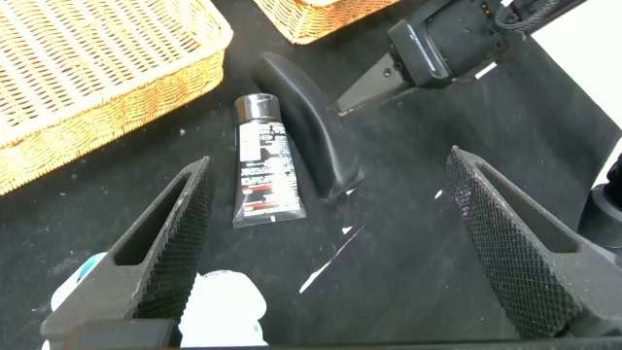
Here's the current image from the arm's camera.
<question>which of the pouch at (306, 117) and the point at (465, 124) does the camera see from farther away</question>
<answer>point at (465, 124)</answer>
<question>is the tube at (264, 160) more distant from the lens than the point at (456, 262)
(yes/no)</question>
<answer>no</answer>
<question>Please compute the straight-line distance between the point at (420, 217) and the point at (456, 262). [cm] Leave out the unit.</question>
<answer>6.7</answer>
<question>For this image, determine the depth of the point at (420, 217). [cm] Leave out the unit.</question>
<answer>38.1</answer>
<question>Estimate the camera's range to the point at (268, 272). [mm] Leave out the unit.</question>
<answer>298</answer>
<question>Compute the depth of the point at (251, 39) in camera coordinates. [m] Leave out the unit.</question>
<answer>0.399</answer>
